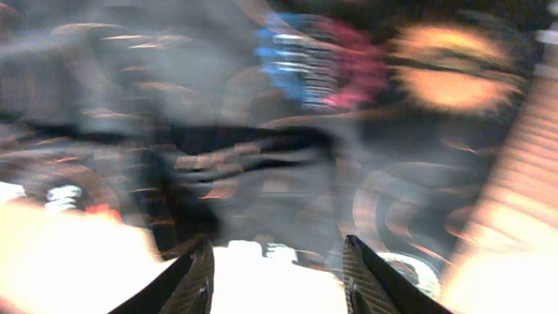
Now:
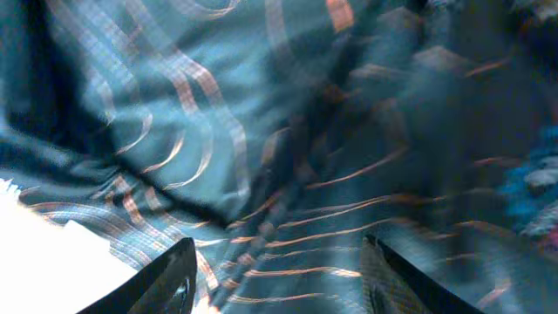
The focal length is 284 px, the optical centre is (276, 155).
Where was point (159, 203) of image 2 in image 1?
[14, 136]
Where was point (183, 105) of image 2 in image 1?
out of view
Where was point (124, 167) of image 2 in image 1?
out of view
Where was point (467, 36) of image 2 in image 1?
out of view
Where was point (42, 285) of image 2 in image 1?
out of view
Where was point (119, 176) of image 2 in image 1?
out of view
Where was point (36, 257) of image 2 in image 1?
out of view
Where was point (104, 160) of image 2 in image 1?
out of view
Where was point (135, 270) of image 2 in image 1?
[33, 207]
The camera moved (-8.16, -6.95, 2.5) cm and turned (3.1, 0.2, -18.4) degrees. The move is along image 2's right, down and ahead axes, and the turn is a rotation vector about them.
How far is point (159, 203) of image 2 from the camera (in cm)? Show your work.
Same point in image 1: (14, 136)
Lens distortion: small
Without the rotation = (14, 136) rotated by (-3.1, -0.2, 18.4) degrees = (32, 70)
Disparity in y = 70 - 203 = -133 px
Pixels from centre = 70 - 155 = -85 px
Depth = (focal length * move down - pixels from centre * move ahead) / disparity = (284 * (-6.95) - (-85) * 2.5) / (-133) = (-1973.8 - (-212.5)) / (-133) = -1761.3 / (-133) = 13.2 cm
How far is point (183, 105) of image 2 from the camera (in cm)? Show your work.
Same point in image 1: out of view, so can't triangulate
Depth ≈ 11.5 cm
